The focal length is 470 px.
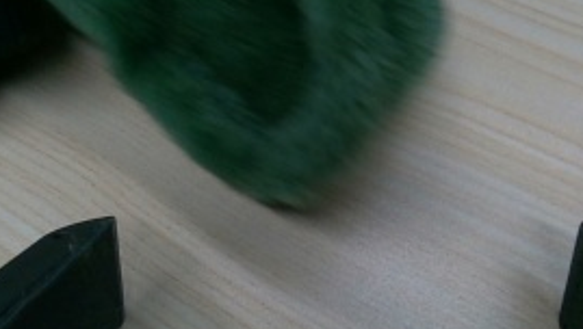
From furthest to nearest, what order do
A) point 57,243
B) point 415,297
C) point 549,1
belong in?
point 549,1 → point 415,297 → point 57,243

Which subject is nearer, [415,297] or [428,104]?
[415,297]

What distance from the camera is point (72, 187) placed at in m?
0.113

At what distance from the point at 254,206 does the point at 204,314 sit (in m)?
0.027

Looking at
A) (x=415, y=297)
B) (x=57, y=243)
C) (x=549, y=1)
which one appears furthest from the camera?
(x=549, y=1)

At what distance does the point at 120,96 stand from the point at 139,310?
0.059 metres

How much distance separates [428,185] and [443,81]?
0.033 m

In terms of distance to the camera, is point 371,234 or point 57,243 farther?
point 371,234

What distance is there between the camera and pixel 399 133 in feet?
0.397

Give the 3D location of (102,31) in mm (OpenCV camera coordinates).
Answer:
(-42, -29, 107)

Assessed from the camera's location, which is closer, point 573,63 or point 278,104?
point 278,104

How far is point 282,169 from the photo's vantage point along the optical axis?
0.105 metres

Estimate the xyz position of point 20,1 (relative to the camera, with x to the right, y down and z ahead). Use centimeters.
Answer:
(-6.8, -4.1, 12.1)

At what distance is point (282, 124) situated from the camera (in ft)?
0.349

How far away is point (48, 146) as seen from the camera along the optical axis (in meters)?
0.119

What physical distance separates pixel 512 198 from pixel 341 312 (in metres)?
0.050

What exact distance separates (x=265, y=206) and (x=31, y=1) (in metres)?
0.080

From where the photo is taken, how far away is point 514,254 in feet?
0.339

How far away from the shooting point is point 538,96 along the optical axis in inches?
5.00

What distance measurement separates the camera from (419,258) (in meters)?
0.103

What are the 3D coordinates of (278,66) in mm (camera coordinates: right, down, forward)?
(-3, -22, 108)

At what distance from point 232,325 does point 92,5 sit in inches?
2.96

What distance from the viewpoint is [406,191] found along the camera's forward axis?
0.367 ft
